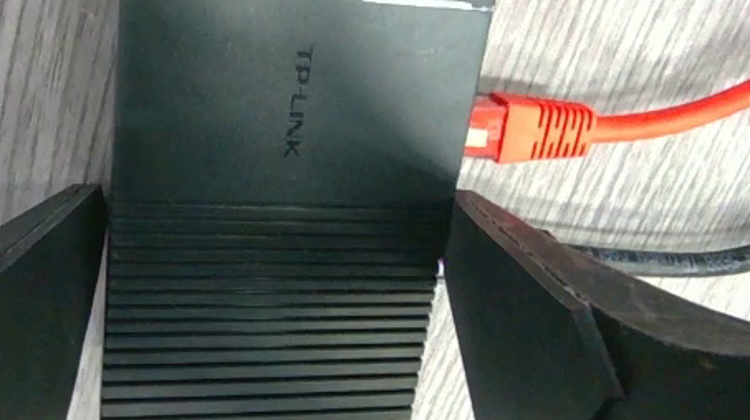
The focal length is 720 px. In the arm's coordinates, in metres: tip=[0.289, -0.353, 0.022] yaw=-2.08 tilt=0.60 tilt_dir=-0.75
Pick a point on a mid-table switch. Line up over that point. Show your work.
Mid-table switch: at (300, 78)
Spot straight below the gripper: (265, 200)
Gap right in the picture ≈ 0.003 m
Gap up in the picture ≈ 0.030 m
Picture right, in the arm's axes = (cos(yaw), sin(yaw)) = (cos(-2.08), sin(-2.08)) = (-0.487, -0.873)
Picture up, in the arm's axes = (-sin(yaw), cos(yaw)) = (0.873, -0.487)
Move = gap right × picture right + gap up × picture up = 0.003 × (-0.487, -0.873) + 0.030 × (0.873, -0.487) = (0.025, -0.017) m
Goal = tip + move = (0.289, -0.353) + (0.025, -0.017) = (0.314, -0.370) m
Length of the move = √(0.025² + (-0.017)²) = 0.030 m
Lined up already (within 0.02 m)? 0.030 ≥ 0.02, so no
